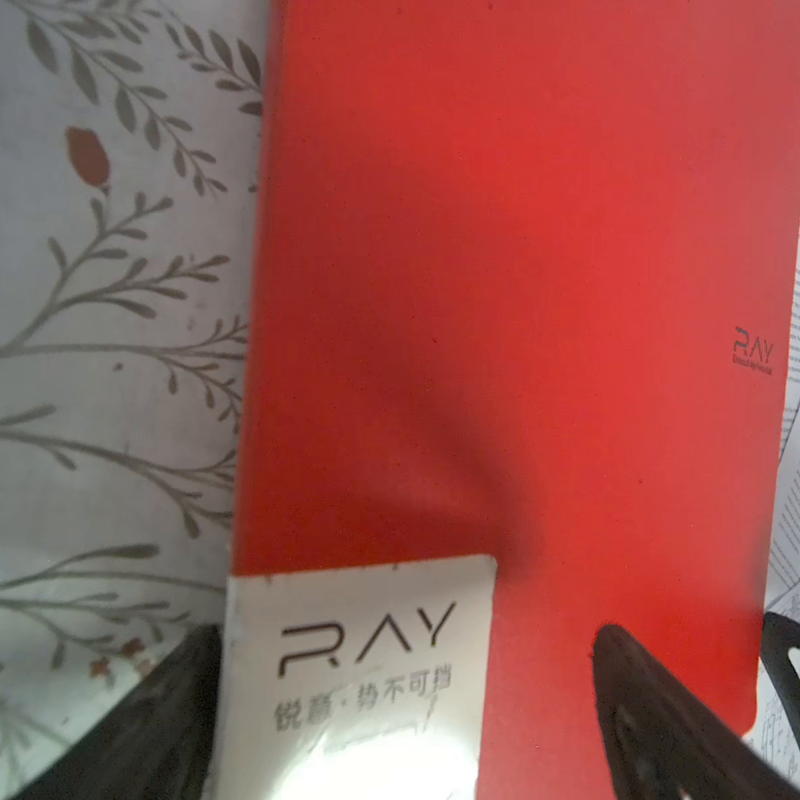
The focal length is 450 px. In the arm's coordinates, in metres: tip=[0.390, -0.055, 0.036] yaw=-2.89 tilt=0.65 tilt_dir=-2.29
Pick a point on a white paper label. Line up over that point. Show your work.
White paper label: at (360, 651)
Where the gripper would land: (411, 655)
Gap right in the image: about -0.012 m
Gap up in the image: about 0.006 m
Image right, in the arm's axes = (cos(yaw), sin(yaw)) = (cos(-2.89), sin(-2.89)) = (-0.969, -0.249)
Image up, in the arm's axes = (-sin(yaw), cos(yaw)) = (0.249, -0.969)
Move = gap right * image right + gap up * image up = -0.012 * (-0.969, -0.249) + 0.006 * (0.249, -0.969) = (0.013, -0.003) m
Target = tip + move = (0.390, -0.055) + (0.013, -0.003) = (0.403, -0.058) m
Distance to move = sqrt(0.013^2 + (-0.003)^2) = 0.013 m
Lined up before moving (within 0.02 m)? 0.013 < 0.02, so yes
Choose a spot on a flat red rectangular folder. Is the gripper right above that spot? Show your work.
Flat red rectangular folder: at (505, 277)
Where the gripper would land: (411, 655)
Gap right in the image: about 0.029 m
Gap up in the image: about 0.075 m
Image right, in the arm's axes = (cos(yaw), sin(yaw)) = (cos(-2.89), sin(-2.89)) = (-0.969, -0.249)
Image up, in the arm's axes = (-sin(yaw), cos(yaw)) = (0.249, -0.969)
Move = gap right * image right + gap up * image up = 0.029 * (-0.969, -0.249) + 0.075 * (0.249, -0.969) = (-0.009, -0.080) m
Target = tip + move = (0.390, -0.055) + (-0.009, -0.080) = (0.381, -0.135) m
Distance to move = sqrt((-0.009)^2 + (-0.080)^2) = 0.081 m
Lined up (within 0.02 m)? 0.081 >= 0.02, so no
